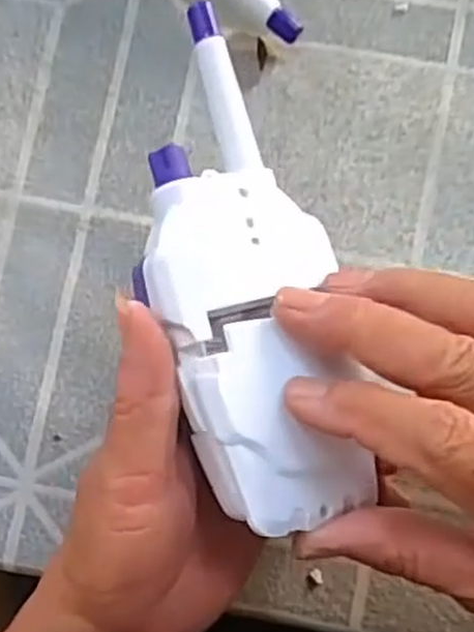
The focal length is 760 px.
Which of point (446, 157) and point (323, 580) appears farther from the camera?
point (446, 157)

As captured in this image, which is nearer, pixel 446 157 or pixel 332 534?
pixel 332 534

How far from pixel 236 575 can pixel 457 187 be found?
181 mm

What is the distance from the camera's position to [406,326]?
219mm

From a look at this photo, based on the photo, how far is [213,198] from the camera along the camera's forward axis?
0.241 m

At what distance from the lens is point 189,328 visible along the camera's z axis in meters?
0.227

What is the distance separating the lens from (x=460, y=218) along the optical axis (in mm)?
330

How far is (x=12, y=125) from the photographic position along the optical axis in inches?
12.62

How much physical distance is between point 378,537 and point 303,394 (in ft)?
0.163

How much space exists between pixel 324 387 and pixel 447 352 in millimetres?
34

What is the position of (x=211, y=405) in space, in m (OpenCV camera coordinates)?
(-0.008, 0.028, 0.227)

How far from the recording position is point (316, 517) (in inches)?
9.19

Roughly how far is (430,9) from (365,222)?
0.094 meters

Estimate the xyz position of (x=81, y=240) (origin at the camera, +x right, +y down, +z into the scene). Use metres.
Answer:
(-0.066, -0.031, 0.313)

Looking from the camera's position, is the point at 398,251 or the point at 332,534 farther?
the point at 398,251

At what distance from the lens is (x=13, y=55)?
326 mm

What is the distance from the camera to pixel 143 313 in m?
0.222

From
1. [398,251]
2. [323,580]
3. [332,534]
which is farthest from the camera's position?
[398,251]

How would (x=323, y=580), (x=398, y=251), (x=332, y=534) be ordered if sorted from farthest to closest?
(x=398, y=251), (x=323, y=580), (x=332, y=534)

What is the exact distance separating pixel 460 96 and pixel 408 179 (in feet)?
0.133

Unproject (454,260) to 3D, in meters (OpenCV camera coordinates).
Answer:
(0.086, -0.021, 0.327)

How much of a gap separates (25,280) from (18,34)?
0.352 feet

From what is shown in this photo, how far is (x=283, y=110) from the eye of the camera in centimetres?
33.2
